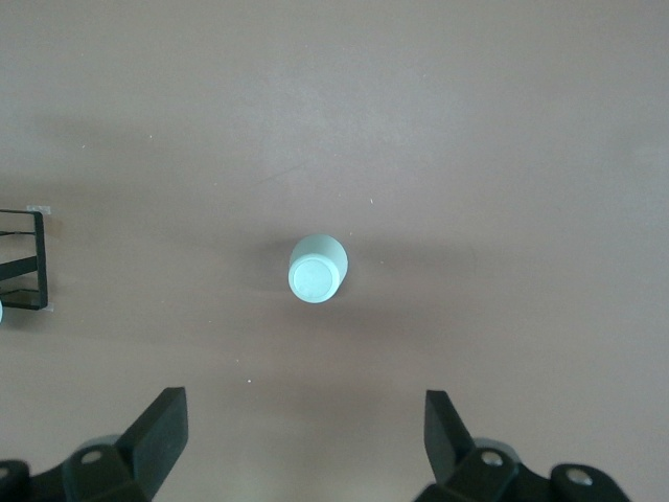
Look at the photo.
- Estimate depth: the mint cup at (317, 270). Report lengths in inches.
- Its depth is about 17 in.
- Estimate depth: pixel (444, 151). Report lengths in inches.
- Its depth is about 19 in.
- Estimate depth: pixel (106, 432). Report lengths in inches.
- Its depth is about 23 in.
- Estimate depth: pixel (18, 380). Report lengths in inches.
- Its depth is about 22 in.
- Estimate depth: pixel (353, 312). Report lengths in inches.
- Its depth is about 21 in.
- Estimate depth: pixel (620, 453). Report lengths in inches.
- Its depth is about 22 in.
